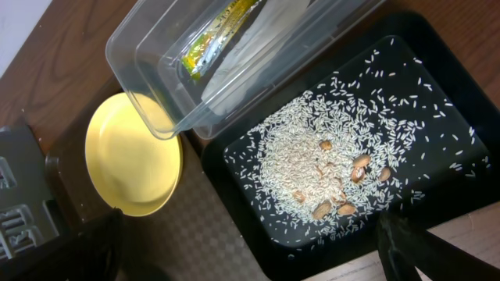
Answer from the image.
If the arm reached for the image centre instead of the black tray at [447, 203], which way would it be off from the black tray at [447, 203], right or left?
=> left
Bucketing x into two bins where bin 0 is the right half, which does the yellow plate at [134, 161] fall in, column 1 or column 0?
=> column 1
